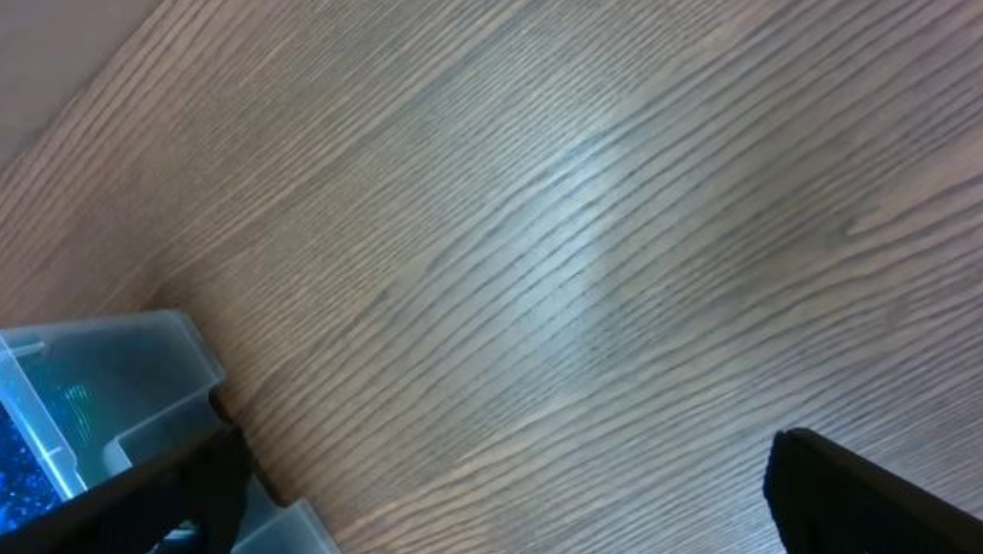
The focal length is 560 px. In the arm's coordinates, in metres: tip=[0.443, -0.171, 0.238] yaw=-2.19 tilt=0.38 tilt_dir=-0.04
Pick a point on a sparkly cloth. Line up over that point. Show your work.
Sparkly cloth: at (7, 470)
Going straight down, the gripper lands at: (598, 265)
Offset right in the picture ≈ -0.309 m
Offset up in the picture ≈ -0.110 m
Picture right, in the arm's axes = (cos(yaw), sin(yaw)) = (cos(-2.19), sin(-2.19)) = (-0.580, -0.814)
Picture up, in the arm's axes = (-sin(yaw), cos(yaw)) = (0.814, -0.580)
Move = offset right × picture right + offset up × picture up = -0.309 × (-0.580, -0.814) + (-0.110) × (0.814, -0.580) = (0.090, 0.315) m
New position = tip + move = (0.443, -0.171) + (0.090, 0.315) = (0.533, 0.144) m
Length of the move = √(0.090² + 0.315²) = 0.328 m
Lined up before the move (within 0.02 m)? 0.328 ≥ 0.02, so no
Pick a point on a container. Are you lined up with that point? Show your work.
Container: at (104, 382)
Going straight down, the gripper lands at: (598, 265)
Offset right in the picture ≈ -0.284 m
Offset up in the picture ≈ -0.071 m
Picture right, in the arm's axes = (cos(yaw), sin(yaw)) = (cos(-2.19), sin(-2.19)) = (-0.580, -0.814)
Picture up, in the arm's axes = (-sin(yaw), cos(yaw)) = (0.814, -0.580)
Move = offset right × picture right + offset up × picture up = -0.284 × (-0.580, -0.814) + (-0.071) × (0.814, -0.580) = (0.107, 0.272) m
New position = tip + move = (0.443, -0.171) + (0.107, 0.272) = (0.550, 0.101) m
Length of the move = √(0.107² + 0.272²) = 0.292 m
Lined up (within 0.02 m)? 0.292 ≥ 0.02, so no
